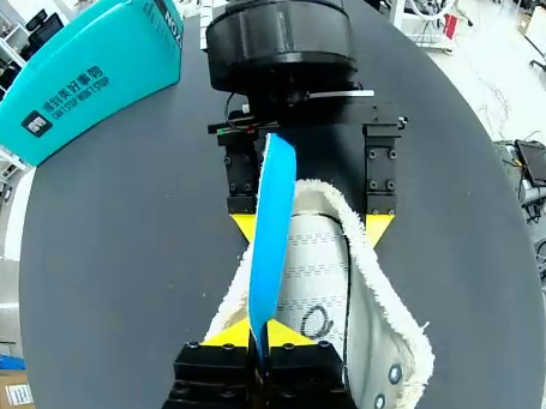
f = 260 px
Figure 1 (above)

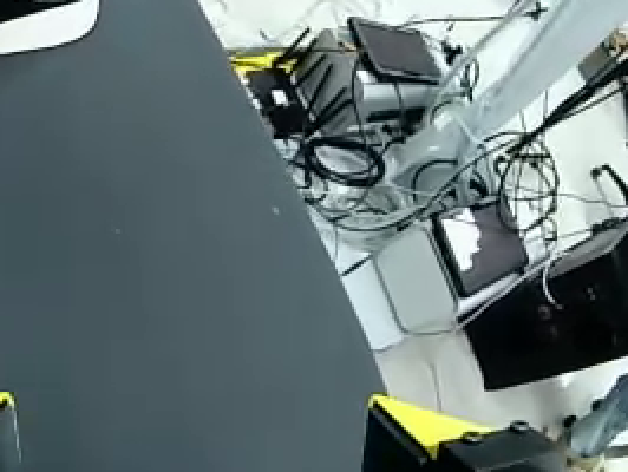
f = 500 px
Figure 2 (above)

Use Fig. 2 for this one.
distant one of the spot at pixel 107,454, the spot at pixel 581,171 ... spot at pixel 581,171
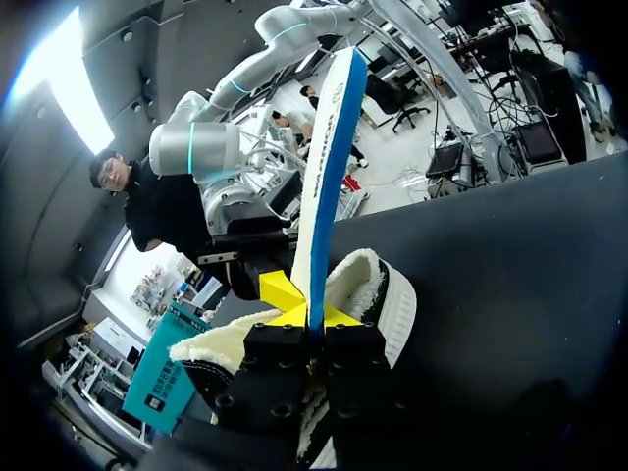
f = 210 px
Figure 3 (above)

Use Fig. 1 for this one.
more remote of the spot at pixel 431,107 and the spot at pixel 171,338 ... spot at pixel 431,107
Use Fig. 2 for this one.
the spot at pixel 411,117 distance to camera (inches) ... 54
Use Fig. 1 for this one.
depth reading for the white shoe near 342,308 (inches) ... 6
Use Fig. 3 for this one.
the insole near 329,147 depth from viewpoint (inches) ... 3
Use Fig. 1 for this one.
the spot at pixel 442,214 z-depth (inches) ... 7
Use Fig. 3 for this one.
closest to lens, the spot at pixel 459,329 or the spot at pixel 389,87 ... spot at pixel 459,329
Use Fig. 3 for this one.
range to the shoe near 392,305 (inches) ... 5
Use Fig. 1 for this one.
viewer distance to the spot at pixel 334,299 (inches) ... 7
